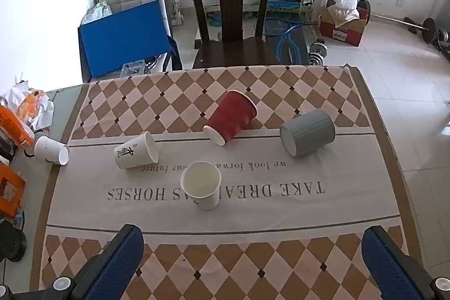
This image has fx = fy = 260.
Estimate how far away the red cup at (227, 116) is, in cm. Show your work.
Physical span ≈ 7.7 cm
Edge pixels: (216, 107), (243, 129)
Span in the image = √((243 − 216)² + (129 − 107)²) = 35 px
Depth = focal length × physical span / span in the image = 260 × 7.7 / 35 = 57.2 cm
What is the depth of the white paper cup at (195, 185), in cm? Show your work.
Physical span ≈ 7.3 cm
Edge pixels: (180, 184), (220, 187)
Span in the image = √((220 − 180)² + (187 − 184)²) = 40 px
Depth = focal length × physical span / span in the image = 260 × 7.3 / 40 = 47.5 cm
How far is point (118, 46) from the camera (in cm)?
109.6
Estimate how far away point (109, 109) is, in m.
0.658
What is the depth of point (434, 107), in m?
1.674
